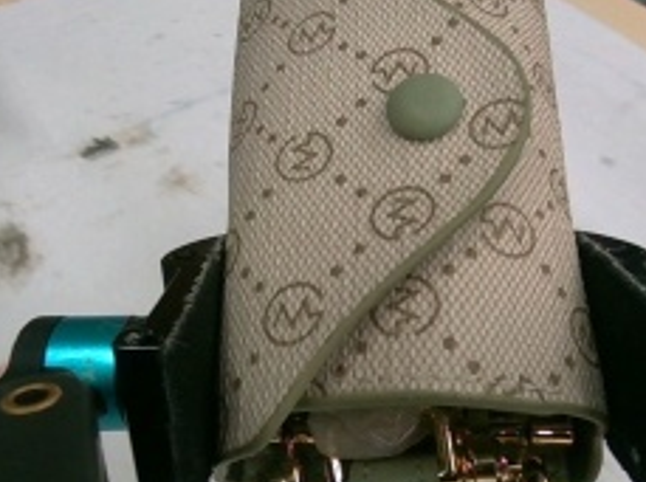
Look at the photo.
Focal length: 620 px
### If a scanner read this picture from top to bottom, which of the beige woven key pouch at x=404, y=215 or the green snap button at x=424, y=108 would get scanned last?
the beige woven key pouch

### Pushed sideways the short way to the frame's border, which border does the green snap button at x=424, y=108 hit, right or left?
right

